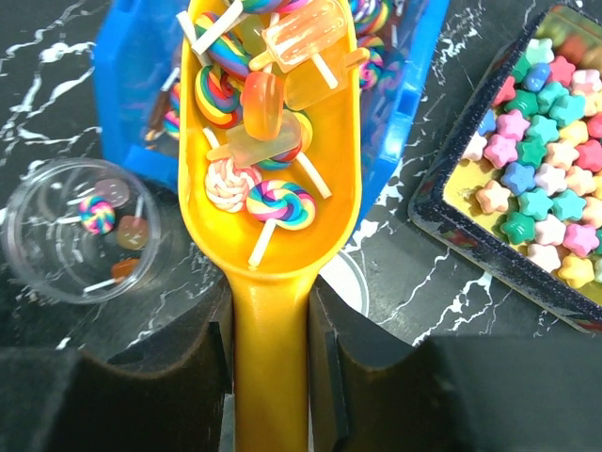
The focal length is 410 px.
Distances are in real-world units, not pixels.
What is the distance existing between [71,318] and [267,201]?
204 millimetres

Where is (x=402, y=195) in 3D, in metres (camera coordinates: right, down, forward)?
(0.075, -0.023, 0.310)

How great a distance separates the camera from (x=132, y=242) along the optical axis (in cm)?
27.0

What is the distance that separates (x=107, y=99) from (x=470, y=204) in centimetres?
25.7

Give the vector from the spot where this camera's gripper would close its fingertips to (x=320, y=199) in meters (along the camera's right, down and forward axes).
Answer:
(0.018, -0.030, 0.002)

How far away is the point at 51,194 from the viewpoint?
0.278 metres

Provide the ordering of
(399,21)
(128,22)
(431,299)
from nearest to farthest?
(128,22)
(399,21)
(431,299)

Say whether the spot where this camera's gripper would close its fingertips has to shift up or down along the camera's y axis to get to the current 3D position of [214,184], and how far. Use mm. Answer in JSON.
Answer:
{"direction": "up", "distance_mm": 35}

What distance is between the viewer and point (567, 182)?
1.012ft

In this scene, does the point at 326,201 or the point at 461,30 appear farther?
the point at 461,30

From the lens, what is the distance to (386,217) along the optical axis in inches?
12.04

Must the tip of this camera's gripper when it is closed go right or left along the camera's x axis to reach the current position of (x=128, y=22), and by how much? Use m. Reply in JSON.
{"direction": "left", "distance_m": 0.070}

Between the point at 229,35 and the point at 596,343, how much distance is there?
0.135 meters

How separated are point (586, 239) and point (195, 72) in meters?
0.297

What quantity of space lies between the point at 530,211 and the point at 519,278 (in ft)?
0.167

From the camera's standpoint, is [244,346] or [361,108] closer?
[244,346]

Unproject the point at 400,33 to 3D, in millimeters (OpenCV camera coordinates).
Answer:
(60, -116, 251)

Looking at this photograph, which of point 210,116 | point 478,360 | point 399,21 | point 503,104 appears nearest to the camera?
point 478,360

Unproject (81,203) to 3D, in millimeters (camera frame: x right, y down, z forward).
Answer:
(-149, -15, 268)

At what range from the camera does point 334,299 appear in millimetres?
113

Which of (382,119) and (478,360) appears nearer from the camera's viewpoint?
(478,360)

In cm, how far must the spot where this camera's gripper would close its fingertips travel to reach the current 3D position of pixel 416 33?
14.4

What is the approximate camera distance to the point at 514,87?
0.322 meters

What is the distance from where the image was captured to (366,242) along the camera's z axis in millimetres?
302

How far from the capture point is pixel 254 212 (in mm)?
144

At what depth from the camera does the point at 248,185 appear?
0.148 metres

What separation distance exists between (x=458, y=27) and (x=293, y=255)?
11.52 inches
